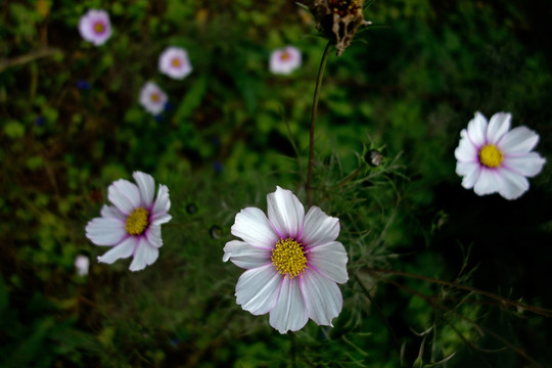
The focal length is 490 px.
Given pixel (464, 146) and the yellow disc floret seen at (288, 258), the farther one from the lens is pixel (464, 146).
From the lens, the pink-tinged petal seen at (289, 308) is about 24.8 cm away.
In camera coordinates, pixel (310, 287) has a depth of 25.3 cm.
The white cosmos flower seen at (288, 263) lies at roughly 25.5 cm from the camera.
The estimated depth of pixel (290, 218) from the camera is 25.0 cm.
